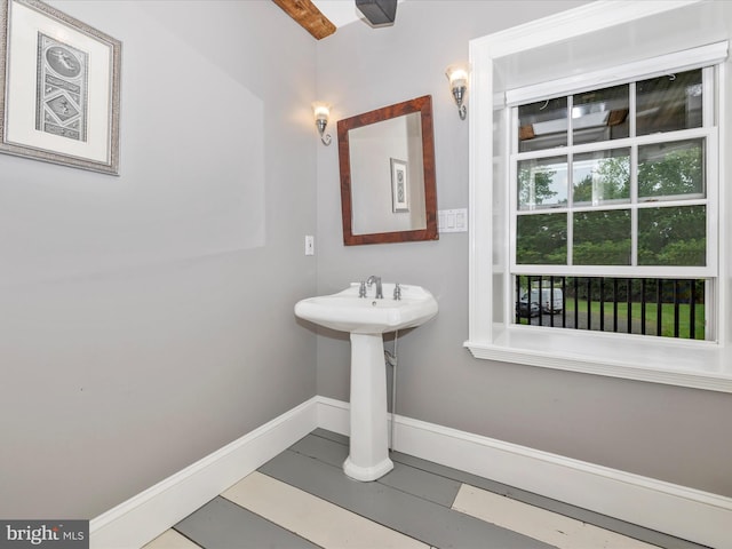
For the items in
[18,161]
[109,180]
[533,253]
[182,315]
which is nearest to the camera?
[18,161]

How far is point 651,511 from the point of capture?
1.44 metres

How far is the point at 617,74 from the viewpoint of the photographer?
67.6 inches

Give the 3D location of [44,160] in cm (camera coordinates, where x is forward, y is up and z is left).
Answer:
(111, 35, 100)

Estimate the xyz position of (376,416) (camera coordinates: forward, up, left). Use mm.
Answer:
(1767, -703, -54)

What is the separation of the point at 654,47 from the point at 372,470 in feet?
7.63

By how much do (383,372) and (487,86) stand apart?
148 centimetres

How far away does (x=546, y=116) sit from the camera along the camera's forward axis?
1.96 meters

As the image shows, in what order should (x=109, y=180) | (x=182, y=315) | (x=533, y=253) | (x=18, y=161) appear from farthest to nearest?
(x=533, y=253) > (x=182, y=315) > (x=109, y=180) > (x=18, y=161)

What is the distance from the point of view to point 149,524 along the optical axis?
1374 mm

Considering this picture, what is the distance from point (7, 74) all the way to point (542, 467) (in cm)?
243

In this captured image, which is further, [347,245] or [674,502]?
[347,245]

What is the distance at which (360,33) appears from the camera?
2.09 meters

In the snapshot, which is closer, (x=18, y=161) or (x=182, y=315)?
(x=18, y=161)

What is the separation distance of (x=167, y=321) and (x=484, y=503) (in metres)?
1.57

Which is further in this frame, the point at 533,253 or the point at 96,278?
the point at 533,253

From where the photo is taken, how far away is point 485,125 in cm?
172

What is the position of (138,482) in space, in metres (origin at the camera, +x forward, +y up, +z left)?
(1.37, -0.79, 0.87)

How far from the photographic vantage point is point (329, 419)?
2.27 m

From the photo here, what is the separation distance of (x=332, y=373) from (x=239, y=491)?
2.64 feet

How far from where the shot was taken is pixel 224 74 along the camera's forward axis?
169 centimetres

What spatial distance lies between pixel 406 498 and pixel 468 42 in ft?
7.17

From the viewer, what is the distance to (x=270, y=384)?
197cm
